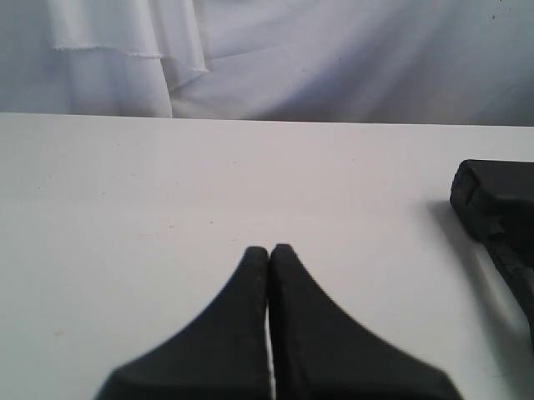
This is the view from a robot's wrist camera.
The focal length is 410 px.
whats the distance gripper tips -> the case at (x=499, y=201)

The fingertips are 344 millimetres from the case at (x=499, y=201).

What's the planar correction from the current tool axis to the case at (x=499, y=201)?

The in-plane displacement from the gripper axis to the case at (x=499, y=201) amounts to 217 millimetres right and 81 millimetres down.

